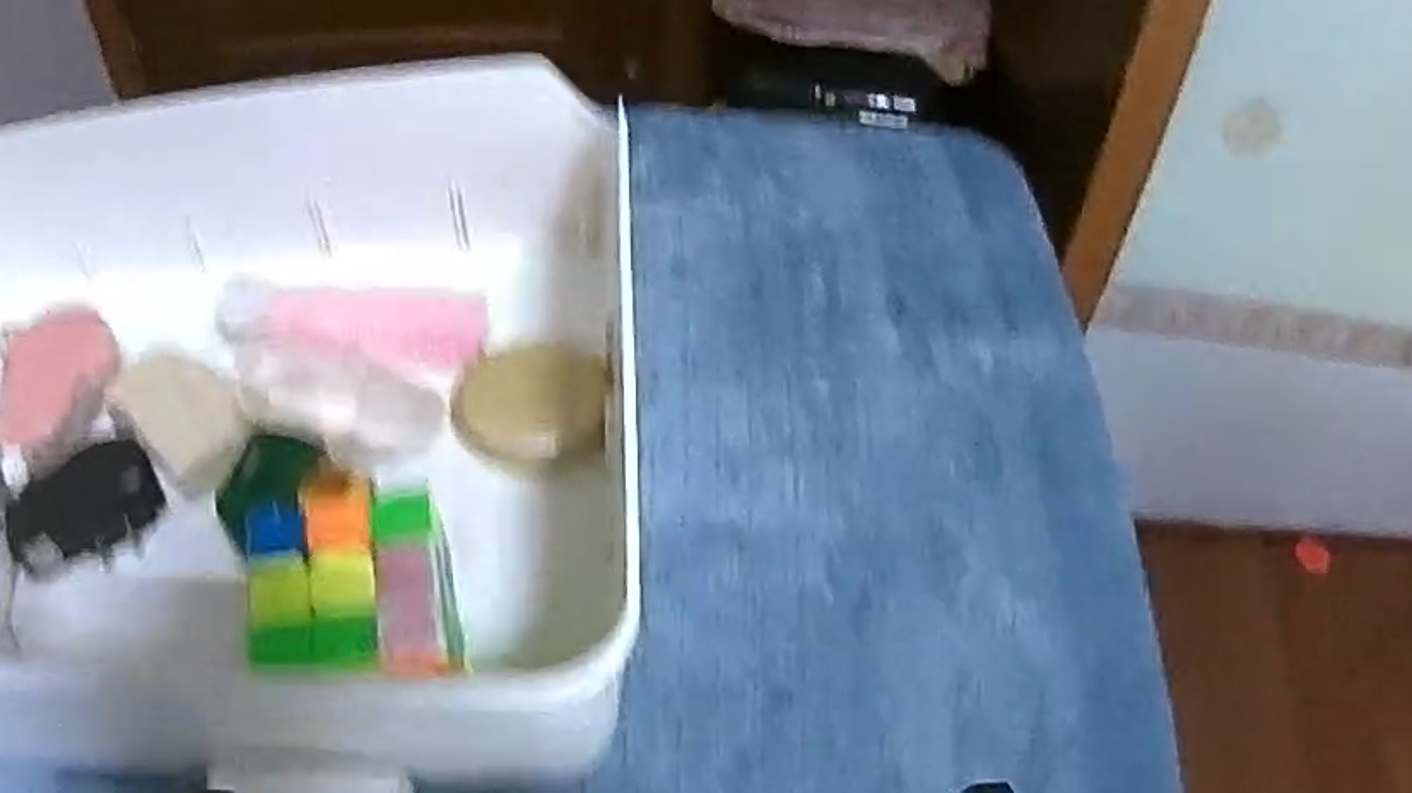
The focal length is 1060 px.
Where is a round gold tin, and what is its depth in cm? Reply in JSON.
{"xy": [532, 400], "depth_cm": 35.5}
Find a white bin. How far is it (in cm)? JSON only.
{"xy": [592, 682], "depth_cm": 22.5}
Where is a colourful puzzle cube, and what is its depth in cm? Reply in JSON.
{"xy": [344, 580], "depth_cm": 27.4}
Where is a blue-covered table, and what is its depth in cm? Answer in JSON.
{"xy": [865, 375], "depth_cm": 37.5}
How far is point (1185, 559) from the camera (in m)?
1.07
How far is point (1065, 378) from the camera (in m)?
0.37
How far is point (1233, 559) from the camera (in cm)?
107.0
